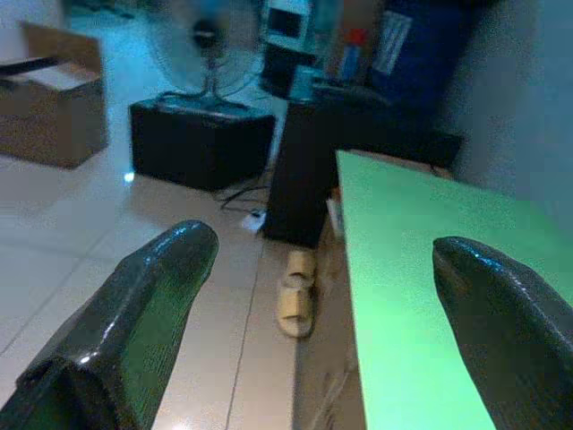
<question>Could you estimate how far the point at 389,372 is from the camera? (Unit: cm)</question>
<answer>About 34.8 cm.</answer>
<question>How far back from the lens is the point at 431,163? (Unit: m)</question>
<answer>About 1.069 m.</answer>
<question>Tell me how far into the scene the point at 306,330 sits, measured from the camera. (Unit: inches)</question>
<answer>About 38.9 in.</answer>
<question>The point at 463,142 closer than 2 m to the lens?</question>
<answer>Yes.</answer>
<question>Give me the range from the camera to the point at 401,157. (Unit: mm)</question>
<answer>About 1062 mm.</answer>
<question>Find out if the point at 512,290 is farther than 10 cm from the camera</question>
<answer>No.</answer>
